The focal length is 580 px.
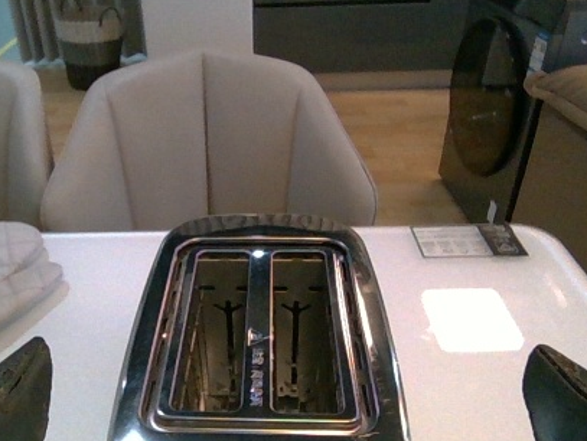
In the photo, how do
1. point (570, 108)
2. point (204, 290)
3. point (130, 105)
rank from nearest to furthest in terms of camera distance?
point (204, 290), point (130, 105), point (570, 108)

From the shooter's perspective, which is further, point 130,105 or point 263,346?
point 130,105

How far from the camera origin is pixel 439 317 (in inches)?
25.37

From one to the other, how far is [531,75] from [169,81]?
1221 mm

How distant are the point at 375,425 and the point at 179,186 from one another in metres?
0.69

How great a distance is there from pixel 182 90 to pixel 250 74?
0.357 ft

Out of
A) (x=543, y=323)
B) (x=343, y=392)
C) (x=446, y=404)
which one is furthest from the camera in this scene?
(x=543, y=323)

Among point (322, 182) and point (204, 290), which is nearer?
point (204, 290)

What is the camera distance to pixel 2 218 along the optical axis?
3.001ft

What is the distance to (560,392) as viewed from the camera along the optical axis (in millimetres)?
93

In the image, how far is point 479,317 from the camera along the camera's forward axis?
2.127 ft

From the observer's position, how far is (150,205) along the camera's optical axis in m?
0.90

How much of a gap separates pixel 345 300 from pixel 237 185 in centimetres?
58.3

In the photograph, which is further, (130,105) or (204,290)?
(130,105)

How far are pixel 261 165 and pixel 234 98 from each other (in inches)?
4.45

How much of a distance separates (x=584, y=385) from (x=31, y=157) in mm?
882

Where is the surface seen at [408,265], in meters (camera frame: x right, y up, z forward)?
(0.140, -0.056, 0.723)

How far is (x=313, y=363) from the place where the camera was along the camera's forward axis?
446 mm

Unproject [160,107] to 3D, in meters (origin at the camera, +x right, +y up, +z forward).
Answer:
(-0.206, 0.175, 0.877)

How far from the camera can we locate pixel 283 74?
90.1 cm

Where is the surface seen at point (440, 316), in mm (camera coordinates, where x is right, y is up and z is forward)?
(160, -106, 647)

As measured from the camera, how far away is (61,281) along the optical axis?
664mm

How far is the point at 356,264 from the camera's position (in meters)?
0.40
